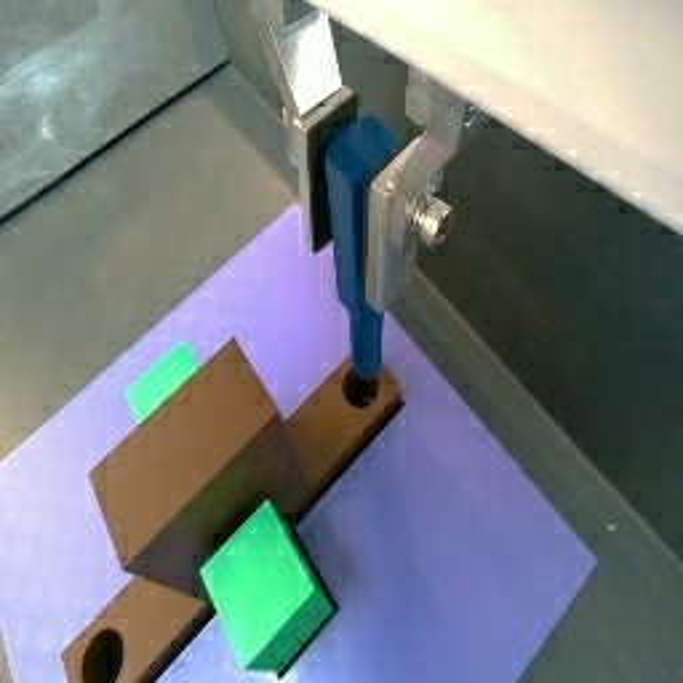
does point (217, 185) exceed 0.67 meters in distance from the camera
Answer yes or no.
No
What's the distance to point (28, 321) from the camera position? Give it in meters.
0.342 meters
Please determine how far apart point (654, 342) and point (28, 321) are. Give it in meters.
0.436 meters
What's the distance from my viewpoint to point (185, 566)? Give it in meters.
0.152 meters
